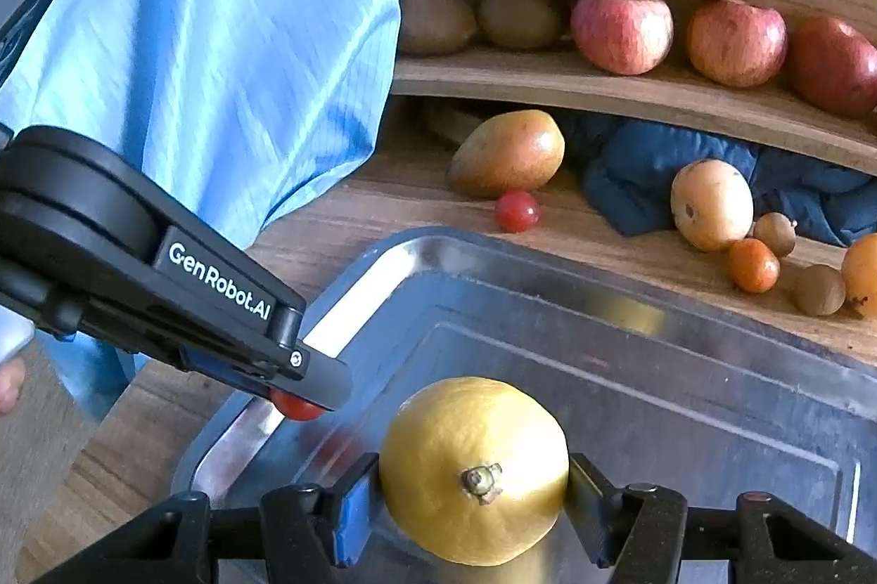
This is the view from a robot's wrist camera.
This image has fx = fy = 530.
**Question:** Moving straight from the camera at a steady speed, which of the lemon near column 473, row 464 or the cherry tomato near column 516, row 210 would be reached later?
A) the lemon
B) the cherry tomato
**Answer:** B

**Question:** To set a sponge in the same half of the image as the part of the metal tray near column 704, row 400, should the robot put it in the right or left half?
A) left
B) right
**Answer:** B

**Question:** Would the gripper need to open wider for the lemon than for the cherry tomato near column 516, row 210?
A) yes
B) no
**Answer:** A

